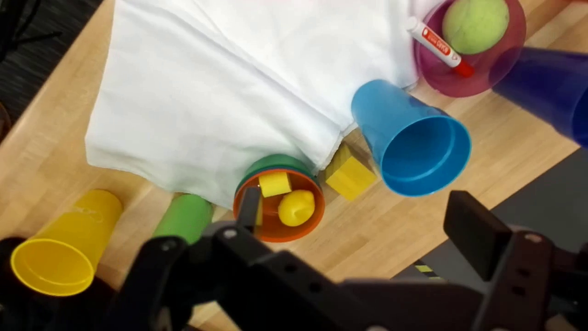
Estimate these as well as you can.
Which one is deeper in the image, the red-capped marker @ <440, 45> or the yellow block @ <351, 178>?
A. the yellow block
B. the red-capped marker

A

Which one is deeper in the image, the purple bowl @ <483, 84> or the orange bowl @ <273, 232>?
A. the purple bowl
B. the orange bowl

B

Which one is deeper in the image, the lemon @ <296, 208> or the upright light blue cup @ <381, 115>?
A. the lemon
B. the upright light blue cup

A

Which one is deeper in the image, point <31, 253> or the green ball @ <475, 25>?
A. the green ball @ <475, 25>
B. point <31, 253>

B

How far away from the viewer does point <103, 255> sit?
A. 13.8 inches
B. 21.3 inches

B

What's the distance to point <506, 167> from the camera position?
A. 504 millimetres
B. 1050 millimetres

A

